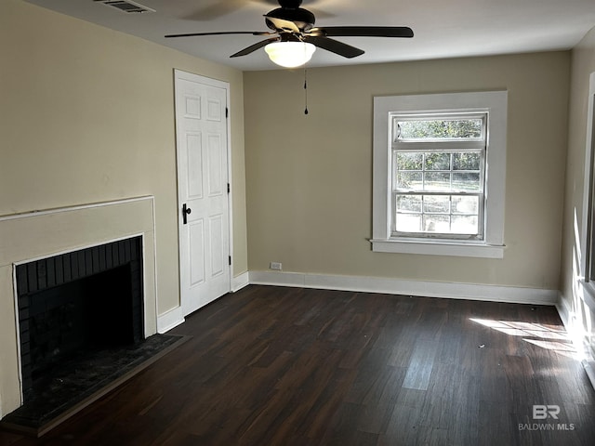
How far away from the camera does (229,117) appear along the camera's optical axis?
5.74 meters

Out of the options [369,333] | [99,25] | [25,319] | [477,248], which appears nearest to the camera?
[25,319]

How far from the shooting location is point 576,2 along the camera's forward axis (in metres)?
3.36

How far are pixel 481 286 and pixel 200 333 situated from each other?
2.88 metres

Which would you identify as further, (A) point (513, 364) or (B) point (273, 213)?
(B) point (273, 213)

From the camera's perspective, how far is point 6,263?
3074mm

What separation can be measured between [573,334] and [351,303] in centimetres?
201

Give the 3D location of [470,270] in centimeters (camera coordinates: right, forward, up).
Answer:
(179, 554, -49)

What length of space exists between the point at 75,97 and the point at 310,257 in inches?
126

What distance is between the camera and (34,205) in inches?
131

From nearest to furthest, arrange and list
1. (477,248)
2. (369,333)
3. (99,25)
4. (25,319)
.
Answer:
1. (25,319)
2. (99,25)
3. (369,333)
4. (477,248)

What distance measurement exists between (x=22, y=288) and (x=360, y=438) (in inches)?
84.4

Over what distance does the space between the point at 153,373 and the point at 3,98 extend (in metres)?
2.02

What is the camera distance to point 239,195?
6090 millimetres

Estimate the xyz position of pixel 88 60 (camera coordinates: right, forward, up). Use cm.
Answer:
(-146, 377, 114)

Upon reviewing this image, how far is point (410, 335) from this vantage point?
4484 mm

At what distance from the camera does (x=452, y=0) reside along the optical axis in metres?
3.26

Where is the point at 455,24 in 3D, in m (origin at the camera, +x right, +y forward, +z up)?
(1.14, 3.88, 1.43)

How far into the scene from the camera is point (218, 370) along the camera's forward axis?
3.84 m

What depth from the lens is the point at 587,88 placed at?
4.25 metres

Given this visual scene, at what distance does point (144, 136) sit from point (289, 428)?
8.56 feet

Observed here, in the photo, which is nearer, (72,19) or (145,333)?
(72,19)

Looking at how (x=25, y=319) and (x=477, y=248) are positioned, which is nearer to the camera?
(x=25, y=319)
